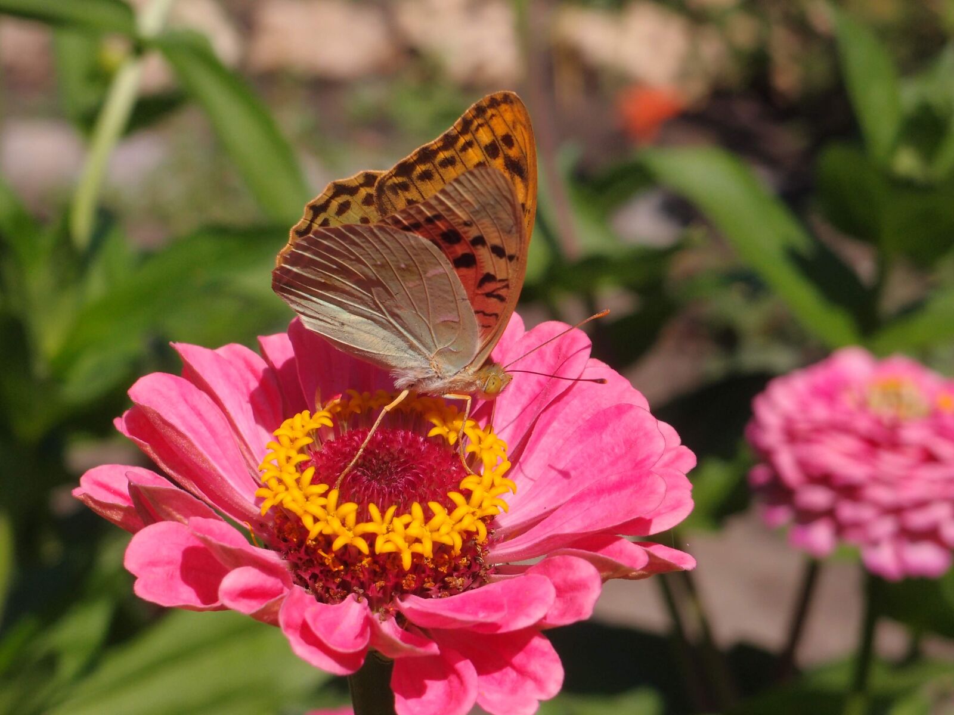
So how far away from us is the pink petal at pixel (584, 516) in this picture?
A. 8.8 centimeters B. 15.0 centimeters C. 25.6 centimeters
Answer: B
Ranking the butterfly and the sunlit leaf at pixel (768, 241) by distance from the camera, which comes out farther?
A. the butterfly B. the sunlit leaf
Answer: B
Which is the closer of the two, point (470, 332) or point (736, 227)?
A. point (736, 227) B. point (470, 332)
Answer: B
